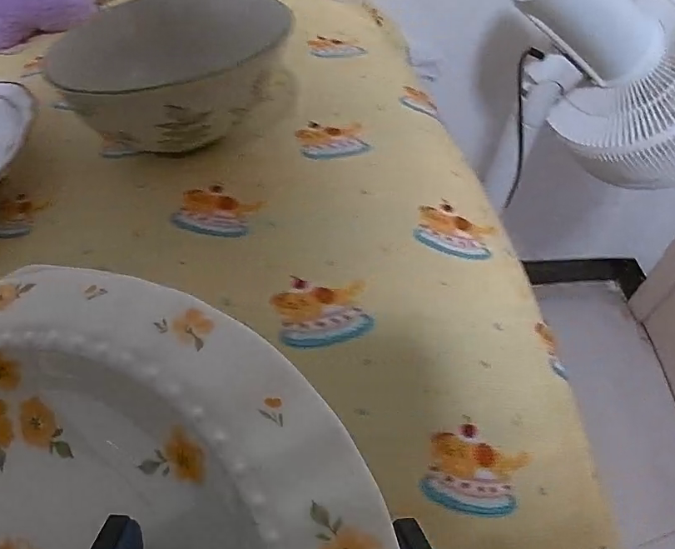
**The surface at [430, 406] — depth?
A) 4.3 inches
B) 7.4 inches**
B)

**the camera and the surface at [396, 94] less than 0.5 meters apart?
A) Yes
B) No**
A)

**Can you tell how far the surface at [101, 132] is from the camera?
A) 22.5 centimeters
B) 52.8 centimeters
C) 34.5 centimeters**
A)

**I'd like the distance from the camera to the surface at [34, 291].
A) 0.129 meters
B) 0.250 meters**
A)

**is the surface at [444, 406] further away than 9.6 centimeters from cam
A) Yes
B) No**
A)

